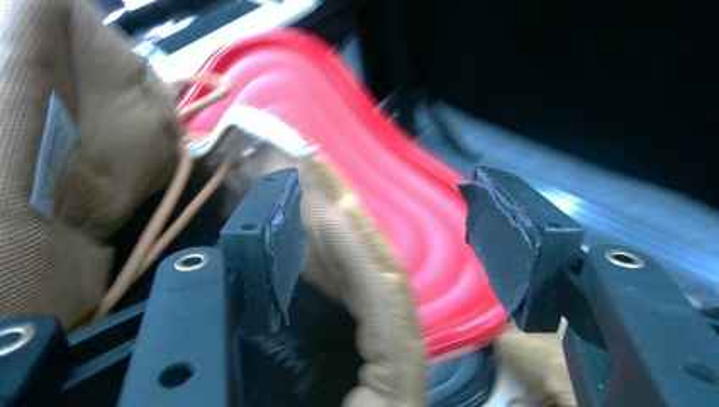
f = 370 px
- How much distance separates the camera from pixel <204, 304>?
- Roughly 2.4 in.
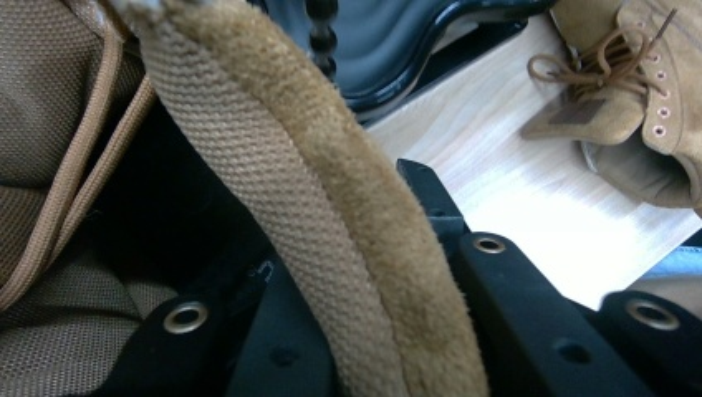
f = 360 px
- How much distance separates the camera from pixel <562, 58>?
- Roughly 15.5 in.
